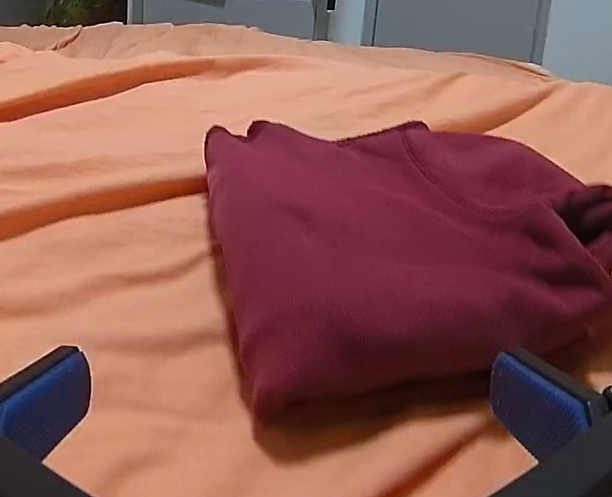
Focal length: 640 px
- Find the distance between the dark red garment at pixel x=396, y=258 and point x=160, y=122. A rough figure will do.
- Around 353 mm
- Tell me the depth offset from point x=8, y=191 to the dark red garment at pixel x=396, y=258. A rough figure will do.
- Around -105 mm
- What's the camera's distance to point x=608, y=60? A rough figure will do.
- Around 2887 mm
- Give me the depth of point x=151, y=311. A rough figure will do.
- Around 328 mm
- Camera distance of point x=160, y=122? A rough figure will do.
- Around 593 mm
